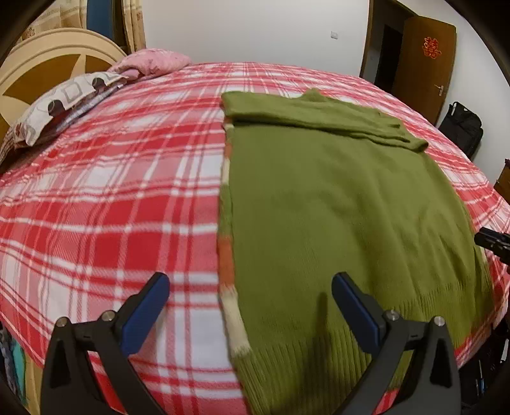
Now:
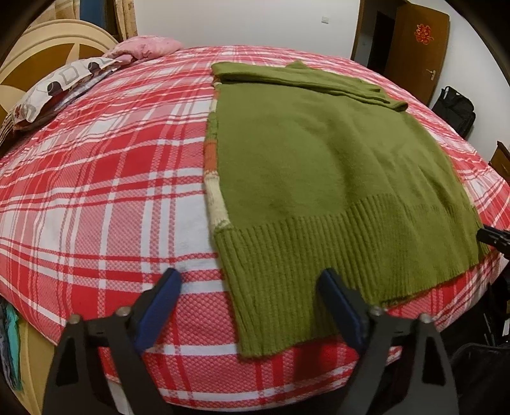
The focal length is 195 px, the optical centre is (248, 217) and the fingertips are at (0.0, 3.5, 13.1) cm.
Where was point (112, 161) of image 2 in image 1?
[113, 243]
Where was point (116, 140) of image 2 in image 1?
[116, 208]
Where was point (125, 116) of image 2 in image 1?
[125, 166]
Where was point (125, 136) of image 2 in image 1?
[125, 203]
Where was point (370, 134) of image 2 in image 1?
[395, 203]
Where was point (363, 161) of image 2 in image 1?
[391, 256]
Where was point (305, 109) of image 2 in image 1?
[325, 168]
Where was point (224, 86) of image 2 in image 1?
[237, 132]
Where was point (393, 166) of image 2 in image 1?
[416, 247]
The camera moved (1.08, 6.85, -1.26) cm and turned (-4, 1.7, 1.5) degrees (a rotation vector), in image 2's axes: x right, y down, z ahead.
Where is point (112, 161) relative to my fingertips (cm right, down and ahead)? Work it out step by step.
Same point in image 1: (113, 243)
Lens distortion: too large to triangulate
Depth by eye ≈ 14.7 cm
Right of the camera ≈ -13.0 cm
Down from the camera ≈ -5.3 cm
Offset = (right, down, depth) - fingertips = (-13.0, -5.3, 14.7) - (0.0, 3.5, 13.1) = (-13.0, -8.8, 1.6) cm
Between the fingers? no
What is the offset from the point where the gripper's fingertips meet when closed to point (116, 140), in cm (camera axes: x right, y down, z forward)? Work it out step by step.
Same point in image 1: (116, 208)
Lens distortion: too large to triangulate
Depth by eye ≈ 16.7 cm
Right of the camera ≈ -14.6 cm
Down from the camera ≈ -8.5 cm
Offset = (right, down, depth) - fingertips = (-14.6, -8.5, 16.7) - (0.0, 3.5, 13.1) = (-14.6, -12.0, 3.6) cm
Between the fingers? no
